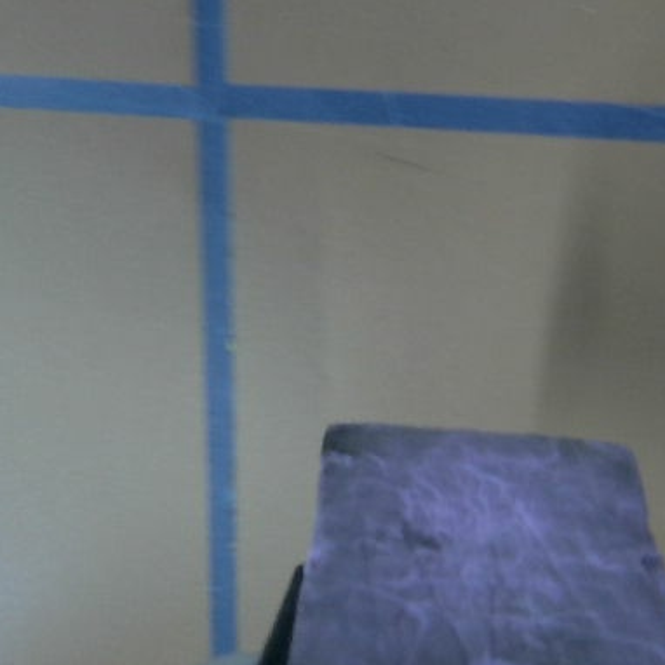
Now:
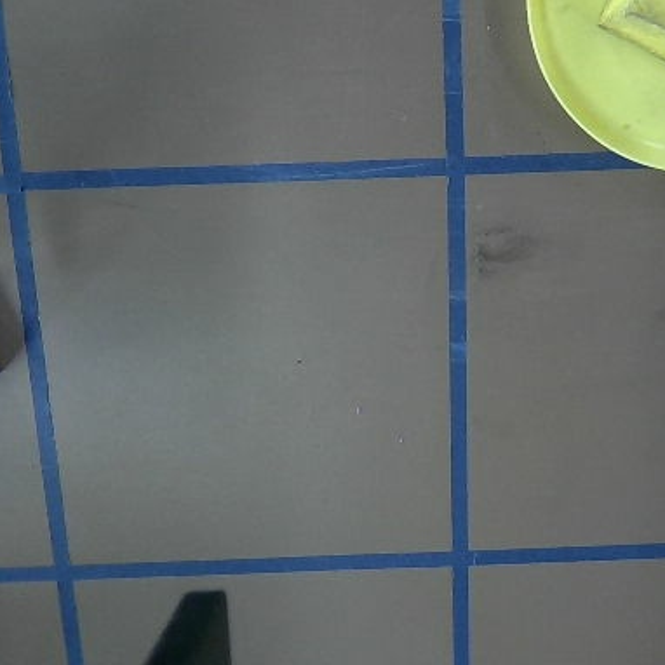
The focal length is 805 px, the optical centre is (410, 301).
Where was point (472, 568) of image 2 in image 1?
out of view
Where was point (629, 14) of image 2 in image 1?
out of view
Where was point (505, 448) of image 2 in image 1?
out of view
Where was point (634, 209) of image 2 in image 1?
out of view
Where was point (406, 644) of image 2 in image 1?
out of view
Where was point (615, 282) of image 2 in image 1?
out of view
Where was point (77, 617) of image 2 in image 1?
out of view
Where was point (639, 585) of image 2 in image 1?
out of view
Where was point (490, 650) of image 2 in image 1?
out of view
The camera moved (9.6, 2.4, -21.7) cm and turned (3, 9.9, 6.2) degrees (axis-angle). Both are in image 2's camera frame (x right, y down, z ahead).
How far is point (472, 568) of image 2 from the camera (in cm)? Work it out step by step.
Same point in image 1: out of view, so can't triangulate
Depth ≈ 50.3 cm
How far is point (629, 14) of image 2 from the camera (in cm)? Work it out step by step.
Same point in image 1: out of view, so can't triangulate
Depth ≈ 38.3 cm
